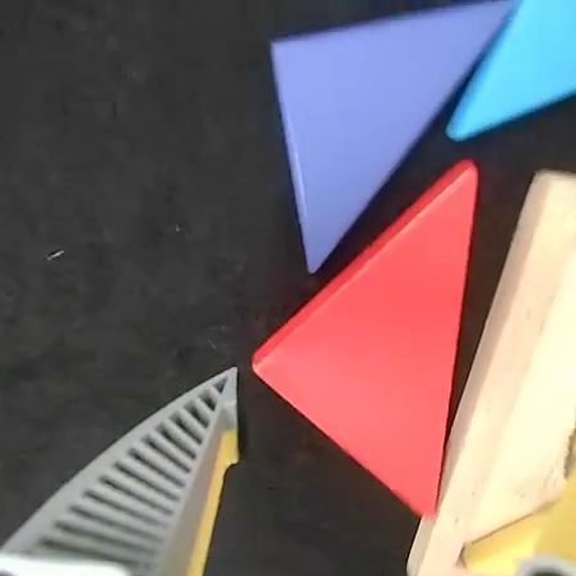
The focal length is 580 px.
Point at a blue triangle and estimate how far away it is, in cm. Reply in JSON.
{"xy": [362, 88], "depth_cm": 11.5}
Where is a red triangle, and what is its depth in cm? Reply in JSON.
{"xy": [362, 360], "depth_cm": 13.7}
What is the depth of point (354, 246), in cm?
13.6
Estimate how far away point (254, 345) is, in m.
0.15
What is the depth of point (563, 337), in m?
0.14
